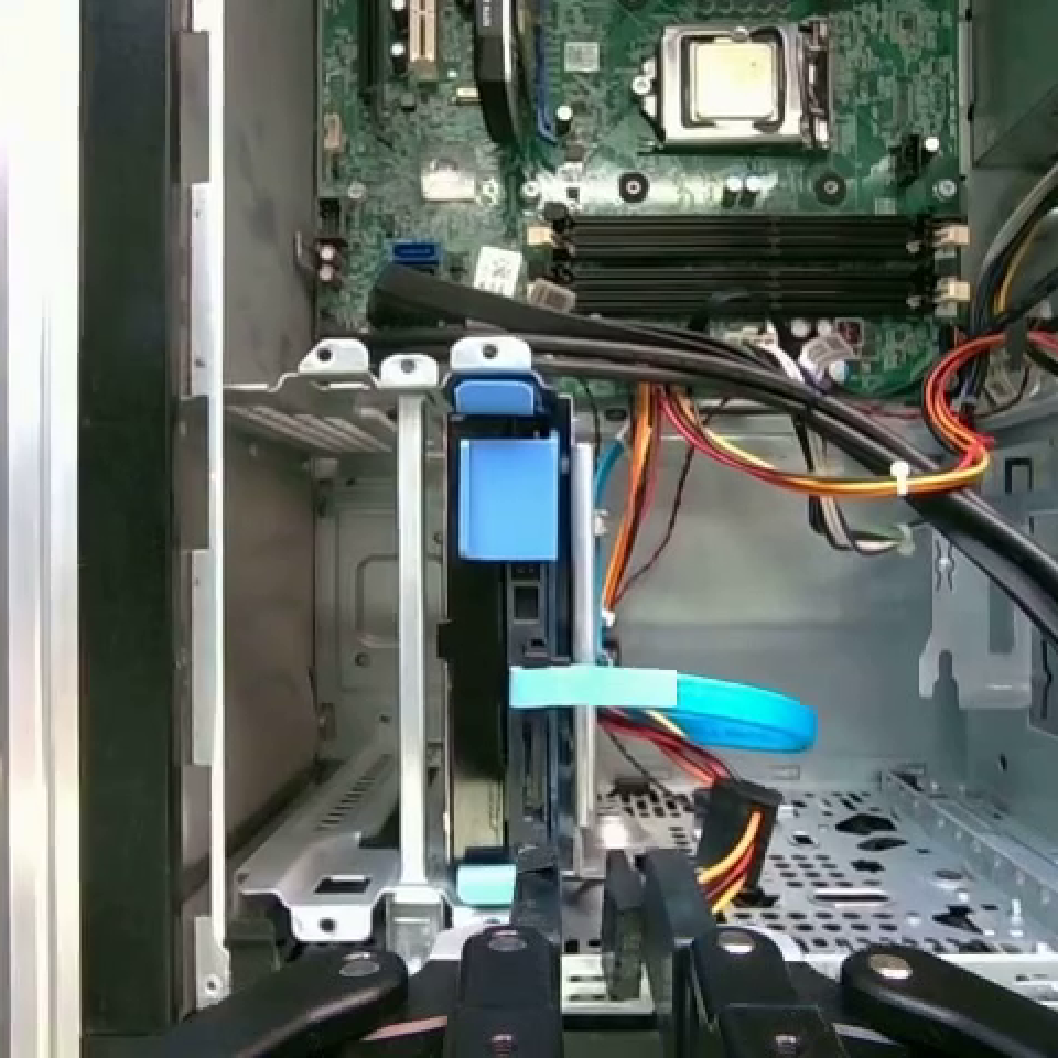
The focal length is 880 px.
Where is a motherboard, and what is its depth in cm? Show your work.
Pixel: (737, 164)
Edge pixels: (320, 197), (957, 197)
Apparent size = 957 − 320 = 637 px
Real size ≈ 24.1 cm
Distance from the camera = focal length × real size / apparent size = 880 × 24.1 / 637 = 33.3 cm
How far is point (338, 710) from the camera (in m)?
0.340
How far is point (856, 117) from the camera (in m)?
0.329
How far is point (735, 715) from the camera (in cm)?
18.2
